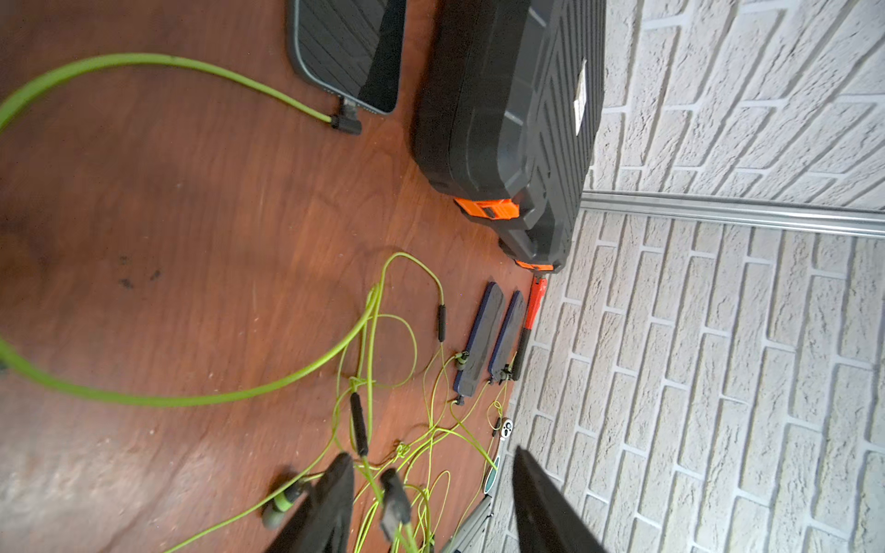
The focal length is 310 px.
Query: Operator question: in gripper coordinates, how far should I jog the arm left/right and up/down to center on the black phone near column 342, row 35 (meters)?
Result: The alignment correction needed for the black phone near column 342, row 35 in the tool frame is 0.047 meters to the left and 0.122 meters up.
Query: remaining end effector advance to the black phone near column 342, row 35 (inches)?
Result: 5.0 inches ahead.
